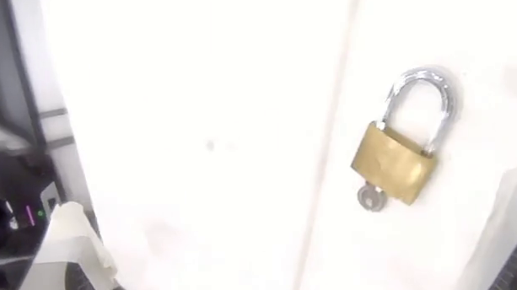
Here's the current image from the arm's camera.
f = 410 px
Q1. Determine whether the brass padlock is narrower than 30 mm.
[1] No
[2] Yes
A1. [1]

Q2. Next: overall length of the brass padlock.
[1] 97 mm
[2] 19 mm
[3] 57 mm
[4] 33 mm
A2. [1]

